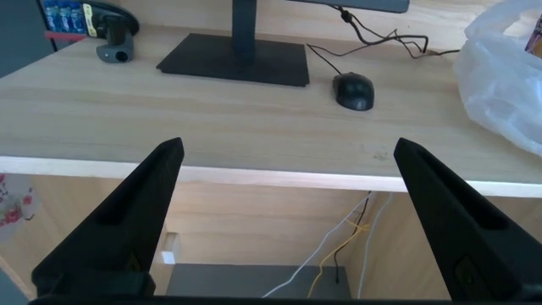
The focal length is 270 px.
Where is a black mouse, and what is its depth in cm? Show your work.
Location: (352, 85)
Endpoints: (334, 91), (373, 91)
Span in pixels = 373 - 334 = 39 px
Real span ~ 5.0 cm
Distance = focal length * real span / span in pixels = 270 * 5.0 / 39 = 34.6 cm
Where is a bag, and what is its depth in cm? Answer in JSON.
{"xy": [497, 70], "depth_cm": 32.1}
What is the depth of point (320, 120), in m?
0.313
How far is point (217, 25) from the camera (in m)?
0.578
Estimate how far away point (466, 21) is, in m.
0.632
